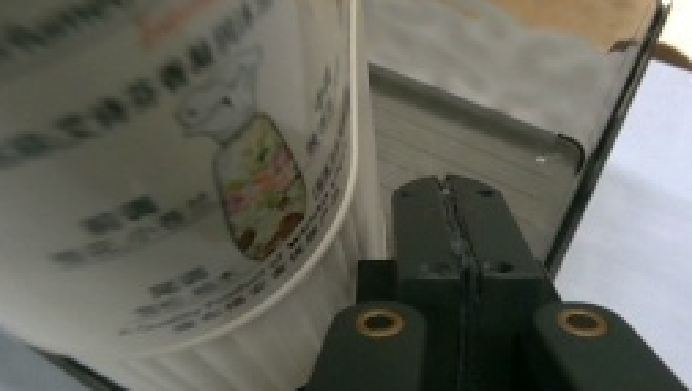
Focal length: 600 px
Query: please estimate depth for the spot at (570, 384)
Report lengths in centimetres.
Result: 6 centimetres.
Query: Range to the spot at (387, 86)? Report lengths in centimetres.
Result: 24 centimetres.
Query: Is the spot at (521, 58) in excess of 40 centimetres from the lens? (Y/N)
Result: N.
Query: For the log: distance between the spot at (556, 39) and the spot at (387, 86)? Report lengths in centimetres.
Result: 7 centimetres.
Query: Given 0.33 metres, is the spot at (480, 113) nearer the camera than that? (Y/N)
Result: Y.
